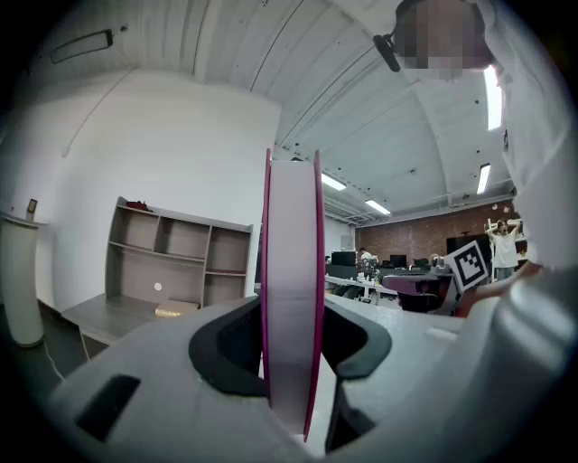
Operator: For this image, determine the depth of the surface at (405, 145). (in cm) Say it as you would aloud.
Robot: one hundred fifty-nine centimetres
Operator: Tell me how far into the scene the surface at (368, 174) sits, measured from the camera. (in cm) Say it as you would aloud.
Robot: two hundred fifty-seven centimetres
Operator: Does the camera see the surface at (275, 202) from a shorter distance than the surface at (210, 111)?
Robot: yes
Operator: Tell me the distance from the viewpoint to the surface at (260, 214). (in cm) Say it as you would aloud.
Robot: one hundred five centimetres
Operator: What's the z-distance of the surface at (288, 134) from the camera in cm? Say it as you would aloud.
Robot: one hundred eighty-three centimetres
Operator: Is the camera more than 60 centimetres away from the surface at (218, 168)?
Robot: yes
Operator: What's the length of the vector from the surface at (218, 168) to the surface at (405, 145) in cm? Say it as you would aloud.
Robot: two hundred sixty-seven centimetres
